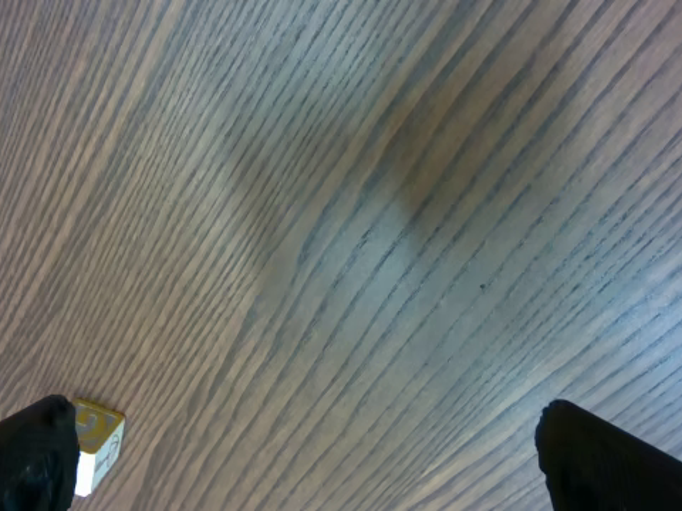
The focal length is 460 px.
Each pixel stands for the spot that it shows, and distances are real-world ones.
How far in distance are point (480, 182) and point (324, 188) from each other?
0.202ft

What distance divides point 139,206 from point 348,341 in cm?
11.2

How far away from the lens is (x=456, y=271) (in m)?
0.196

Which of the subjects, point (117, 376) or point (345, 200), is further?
point (117, 376)

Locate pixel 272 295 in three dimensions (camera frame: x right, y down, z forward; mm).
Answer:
(-32, 18, 209)

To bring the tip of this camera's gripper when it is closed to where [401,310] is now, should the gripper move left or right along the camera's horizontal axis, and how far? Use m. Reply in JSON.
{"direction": "right", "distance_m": 0.031}

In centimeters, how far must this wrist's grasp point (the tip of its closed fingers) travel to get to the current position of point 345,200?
11.2

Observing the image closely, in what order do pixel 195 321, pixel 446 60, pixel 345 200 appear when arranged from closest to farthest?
pixel 446 60, pixel 345 200, pixel 195 321

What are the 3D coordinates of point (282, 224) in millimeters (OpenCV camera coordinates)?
(-26, -13, 197)

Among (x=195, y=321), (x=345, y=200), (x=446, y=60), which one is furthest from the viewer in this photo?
(x=195, y=321)

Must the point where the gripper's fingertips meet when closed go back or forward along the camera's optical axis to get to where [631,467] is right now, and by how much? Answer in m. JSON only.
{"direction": "back", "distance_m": 0.025}

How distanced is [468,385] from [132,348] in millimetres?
165

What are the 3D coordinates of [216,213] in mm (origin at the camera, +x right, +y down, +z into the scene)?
(-54, -18, 198)

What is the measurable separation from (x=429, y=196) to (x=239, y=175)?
7.9cm

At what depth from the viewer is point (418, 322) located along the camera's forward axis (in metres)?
0.206

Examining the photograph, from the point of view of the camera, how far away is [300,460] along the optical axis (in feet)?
0.792

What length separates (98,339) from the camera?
0.229 m

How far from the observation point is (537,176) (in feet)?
0.588

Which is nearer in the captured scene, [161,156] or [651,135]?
[651,135]

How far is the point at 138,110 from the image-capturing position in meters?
0.186

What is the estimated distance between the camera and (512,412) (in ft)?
0.710

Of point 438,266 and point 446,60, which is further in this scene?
point 438,266

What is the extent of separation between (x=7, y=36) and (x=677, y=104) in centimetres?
25.9

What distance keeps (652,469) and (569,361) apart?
0.492 ft

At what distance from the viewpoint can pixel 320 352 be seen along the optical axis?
0.217 metres

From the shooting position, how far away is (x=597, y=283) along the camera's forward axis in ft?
0.627

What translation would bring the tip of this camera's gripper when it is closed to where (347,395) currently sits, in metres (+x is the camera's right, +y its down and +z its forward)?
(0.008, 0.033, 0.129)
